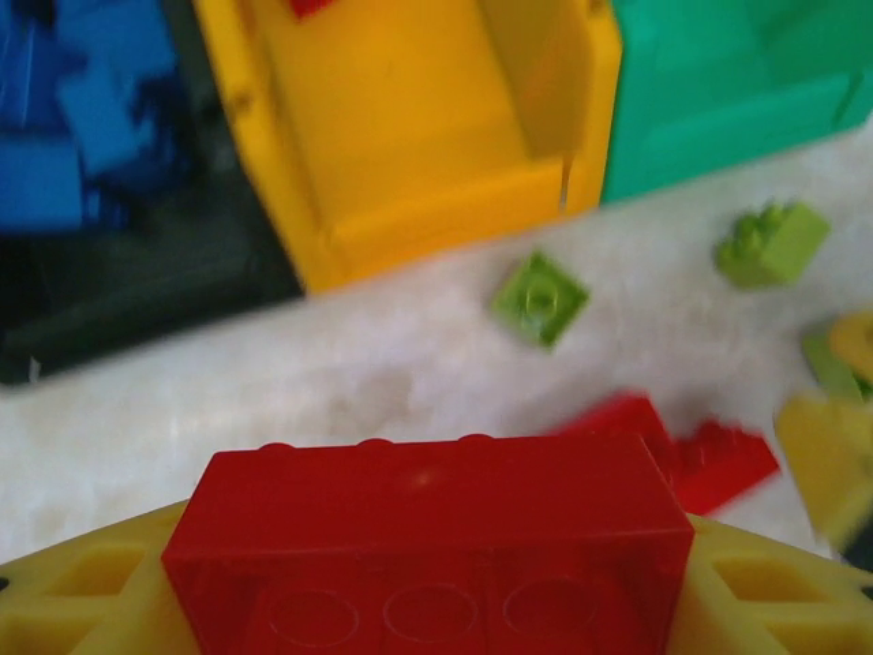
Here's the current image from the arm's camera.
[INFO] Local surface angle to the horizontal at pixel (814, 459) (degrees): 84
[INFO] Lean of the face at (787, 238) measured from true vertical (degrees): 88
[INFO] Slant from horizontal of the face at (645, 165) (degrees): 45
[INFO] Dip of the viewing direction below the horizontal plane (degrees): 85
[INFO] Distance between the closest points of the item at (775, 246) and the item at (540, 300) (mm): 69
